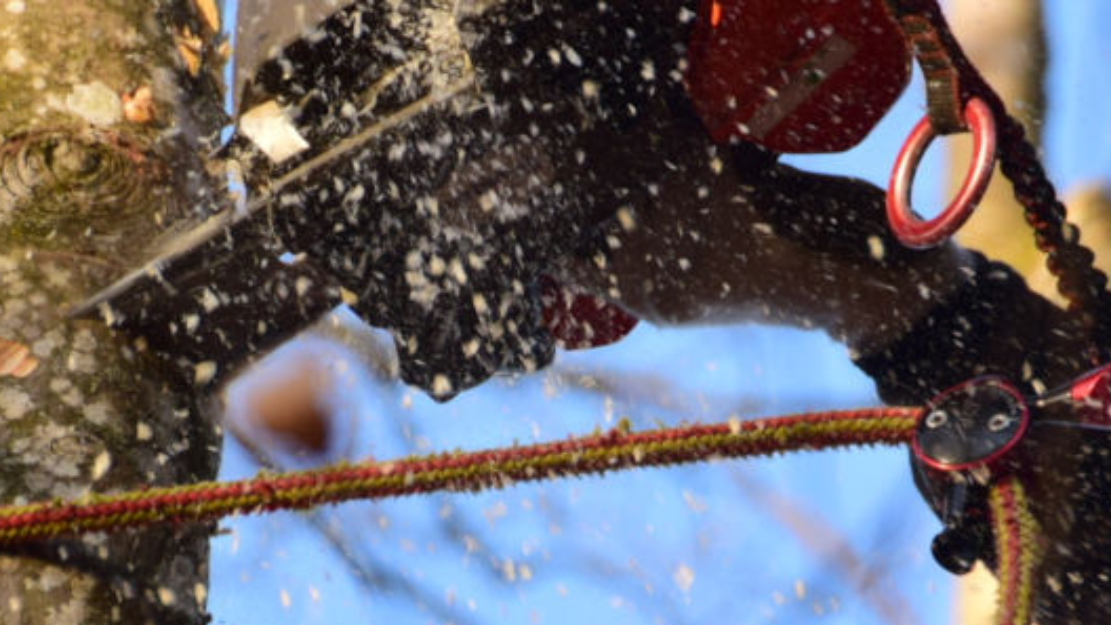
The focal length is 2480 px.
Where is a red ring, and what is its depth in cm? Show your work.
Position in the image: (962, 192)
Endpoints: (899, 240), (987, 106)
Size in pixels = sqrt((987 - 899)^2 + (240 - 106)^2) = 160 px
Actual size: about 8.0 cm
Depth = focal length * actual size / size in pixels = 2480 * 8.0 / 160 = 124.0 cm
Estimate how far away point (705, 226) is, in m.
1.372
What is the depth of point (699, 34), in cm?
128.4
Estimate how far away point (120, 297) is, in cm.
116.3
